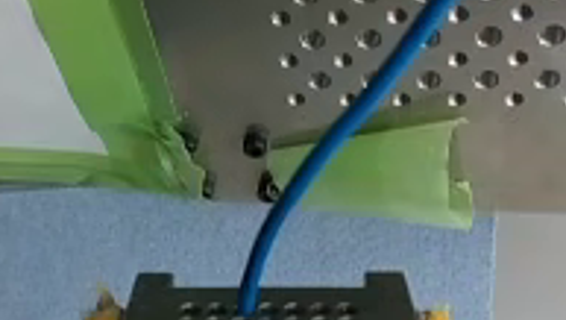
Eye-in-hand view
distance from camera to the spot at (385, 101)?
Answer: about 34 centimetres
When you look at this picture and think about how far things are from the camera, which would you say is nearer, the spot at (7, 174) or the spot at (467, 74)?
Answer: the spot at (467, 74)
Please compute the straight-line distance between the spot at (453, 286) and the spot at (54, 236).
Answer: about 21 centimetres
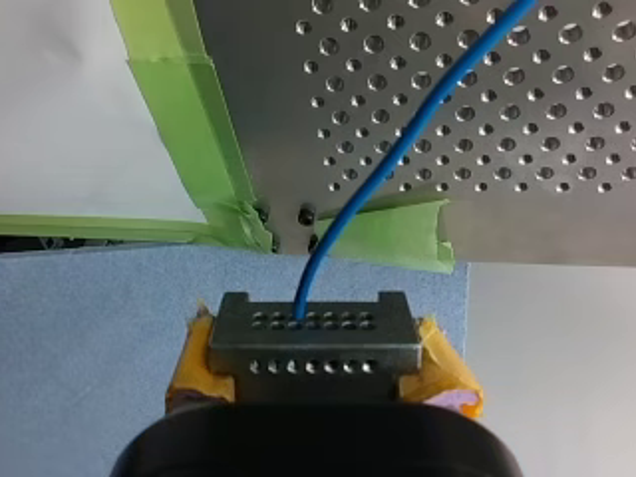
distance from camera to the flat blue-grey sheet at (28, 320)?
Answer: about 48 centimetres
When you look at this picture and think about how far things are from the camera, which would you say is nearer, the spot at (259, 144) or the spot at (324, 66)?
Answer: the spot at (324, 66)
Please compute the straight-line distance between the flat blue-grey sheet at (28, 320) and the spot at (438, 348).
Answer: about 44 centimetres
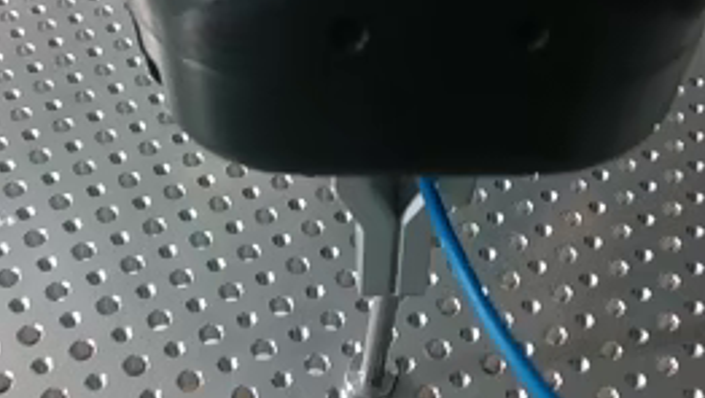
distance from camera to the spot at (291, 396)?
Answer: about 28 centimetres
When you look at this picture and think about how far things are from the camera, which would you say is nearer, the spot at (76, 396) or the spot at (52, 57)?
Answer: the spot at (76, 396)
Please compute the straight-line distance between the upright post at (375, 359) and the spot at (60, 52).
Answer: about 23 centimetres
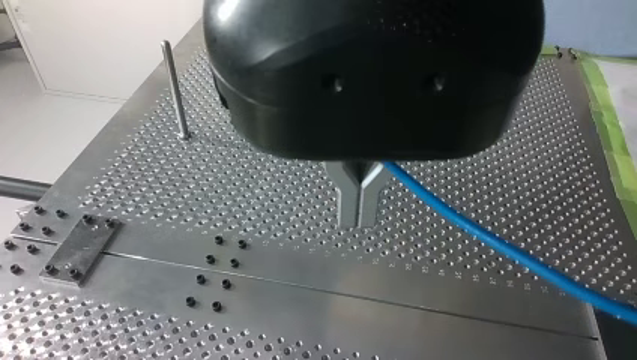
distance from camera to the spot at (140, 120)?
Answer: about 74 centimetres
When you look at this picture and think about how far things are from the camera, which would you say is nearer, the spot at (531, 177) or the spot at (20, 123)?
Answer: the spot at (531, 177)
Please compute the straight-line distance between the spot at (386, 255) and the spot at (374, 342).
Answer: about 12 centimetres
